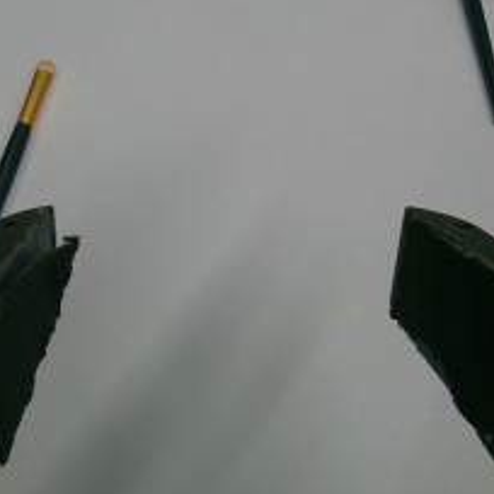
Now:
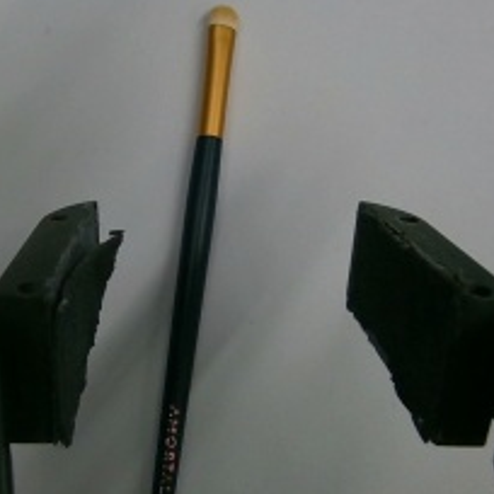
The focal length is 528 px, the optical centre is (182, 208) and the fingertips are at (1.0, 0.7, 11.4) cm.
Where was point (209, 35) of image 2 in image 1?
[35, 74]
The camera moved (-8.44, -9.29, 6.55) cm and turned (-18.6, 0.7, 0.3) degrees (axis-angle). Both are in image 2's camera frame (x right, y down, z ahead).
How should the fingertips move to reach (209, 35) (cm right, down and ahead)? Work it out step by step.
Match in image 1: (35, 74)
Lens distortion: small
Corrected for the turn = (35, 74) rotated by (18.6, -0.7, -0.3) degrees = (3, -133)
Disparity in x = 3 - 209 = -206 px
Pixels from centre = 3 - 182 = -179 px
Depth = (focal length · move right - pixels from centre · move ahead) / disparity = (528 · (-8.44) - (-179) · 6.55) / (-206) = (-4456.32 - (-1172.45)) / (-206) = -3283.87 / (-206) = 15.9 cm
Right of the camera = (x - centre x) · depth / focal length = (209 - 182) · 15.9 / 528 = 0.8 cm
Down from the camera = (y - centre y) · depth / focal length = (35 - 208) · 15.9 / 528 = -5.2 cm
Offset = (right, down, depth) - fingertips = (0.8, -5.2, 15.9) - (1.0, 0.7, 11.4) = (-0.2, -5.9, 4.5) cm
Between the fingers? no
